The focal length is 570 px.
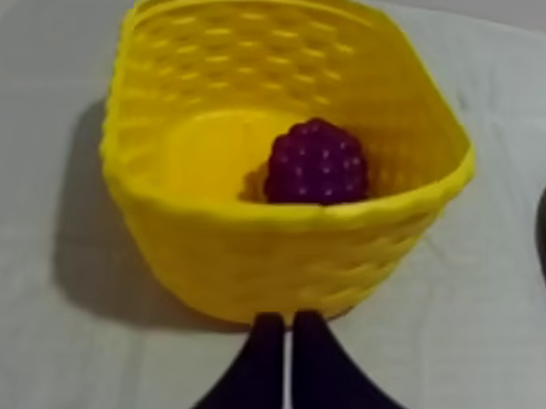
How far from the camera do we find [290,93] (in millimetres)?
458

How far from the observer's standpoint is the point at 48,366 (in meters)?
0.294

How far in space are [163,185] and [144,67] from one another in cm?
8.6

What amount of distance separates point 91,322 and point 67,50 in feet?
1.048

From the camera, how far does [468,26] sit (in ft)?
2.099

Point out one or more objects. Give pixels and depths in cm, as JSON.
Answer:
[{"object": "grapes", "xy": [316, 162], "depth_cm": 35.6}, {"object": "basket", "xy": [220, 259], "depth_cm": 25.7}]

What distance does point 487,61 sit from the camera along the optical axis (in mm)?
585

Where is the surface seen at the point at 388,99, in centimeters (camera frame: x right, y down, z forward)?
(8.0, -7.4, 38.5)

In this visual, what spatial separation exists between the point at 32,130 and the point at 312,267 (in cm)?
29.0

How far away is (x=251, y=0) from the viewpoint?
0.404 meters

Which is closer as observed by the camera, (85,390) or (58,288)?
(85,390)

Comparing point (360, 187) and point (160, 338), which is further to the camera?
point (360, 187)

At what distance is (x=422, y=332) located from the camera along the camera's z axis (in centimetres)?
33.5

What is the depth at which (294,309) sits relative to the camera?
0.967ft

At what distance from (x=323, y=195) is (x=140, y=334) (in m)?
0.137

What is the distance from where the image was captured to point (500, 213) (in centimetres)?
41.7

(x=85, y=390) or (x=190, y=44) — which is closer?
(x=85, y=390)

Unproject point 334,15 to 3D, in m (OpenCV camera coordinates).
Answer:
(0.046, -0.144, 0.410)
